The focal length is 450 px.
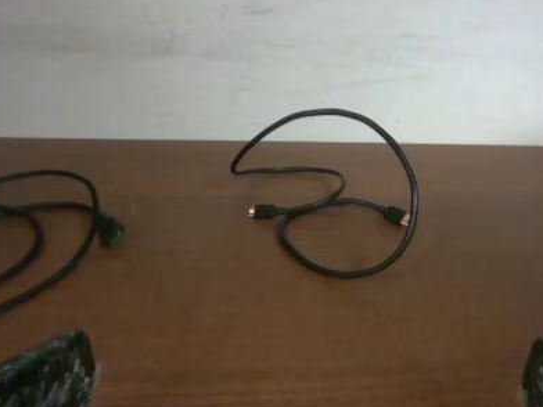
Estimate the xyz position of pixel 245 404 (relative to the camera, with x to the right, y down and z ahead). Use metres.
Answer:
(-0.015, 0.123, 0.277)

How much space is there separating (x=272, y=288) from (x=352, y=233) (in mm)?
108

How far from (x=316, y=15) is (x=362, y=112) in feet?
0.452

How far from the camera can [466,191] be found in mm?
496

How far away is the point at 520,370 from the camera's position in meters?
0.288

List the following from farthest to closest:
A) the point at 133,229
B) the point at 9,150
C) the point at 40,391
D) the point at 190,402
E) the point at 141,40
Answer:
1. the point at 9,150
2. the point at 141,40
3. the point at 133,229
4. the point at 190,402
5. the point at 40,391

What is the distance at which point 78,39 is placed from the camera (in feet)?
1.893

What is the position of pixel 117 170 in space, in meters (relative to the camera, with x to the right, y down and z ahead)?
(-0.182, -0.039, 0.556)

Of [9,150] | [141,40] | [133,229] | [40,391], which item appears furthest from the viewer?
[9,150]

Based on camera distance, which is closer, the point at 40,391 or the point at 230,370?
the point at 40,391

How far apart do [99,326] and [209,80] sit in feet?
1.166

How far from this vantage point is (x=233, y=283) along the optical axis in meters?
0.375

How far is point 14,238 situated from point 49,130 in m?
0.251

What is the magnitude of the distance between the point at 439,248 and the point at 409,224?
0.130ft

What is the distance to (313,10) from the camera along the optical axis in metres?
0.539

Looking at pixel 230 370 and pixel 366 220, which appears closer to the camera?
pixel 230 370

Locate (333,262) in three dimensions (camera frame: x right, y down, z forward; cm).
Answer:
(5.5, 5.2, 39.4)

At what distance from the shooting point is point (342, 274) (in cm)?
37.5

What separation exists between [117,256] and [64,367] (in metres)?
0.337

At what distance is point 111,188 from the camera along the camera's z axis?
518 mm

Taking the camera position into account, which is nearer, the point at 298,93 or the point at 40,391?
the point at 40,391

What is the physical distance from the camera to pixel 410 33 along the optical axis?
0.543 metres

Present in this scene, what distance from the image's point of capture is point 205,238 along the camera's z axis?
0.432 meters
